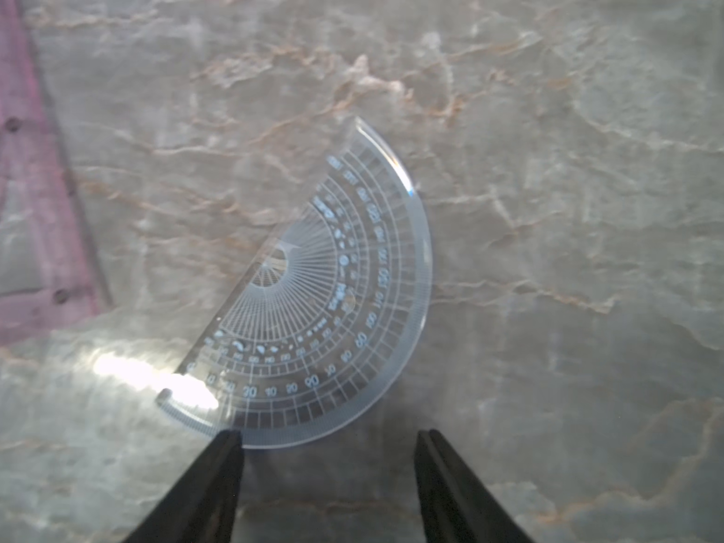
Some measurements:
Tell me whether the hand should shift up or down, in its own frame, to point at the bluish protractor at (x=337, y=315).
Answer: up
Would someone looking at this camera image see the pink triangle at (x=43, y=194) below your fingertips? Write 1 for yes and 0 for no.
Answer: 0
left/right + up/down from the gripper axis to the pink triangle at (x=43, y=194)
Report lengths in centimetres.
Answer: 8.8 cm to the left, 6.5 cm up
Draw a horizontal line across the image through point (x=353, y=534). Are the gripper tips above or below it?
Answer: above
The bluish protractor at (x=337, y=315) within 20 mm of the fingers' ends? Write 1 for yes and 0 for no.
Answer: 0
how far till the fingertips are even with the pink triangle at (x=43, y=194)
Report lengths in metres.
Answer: 0.033 m
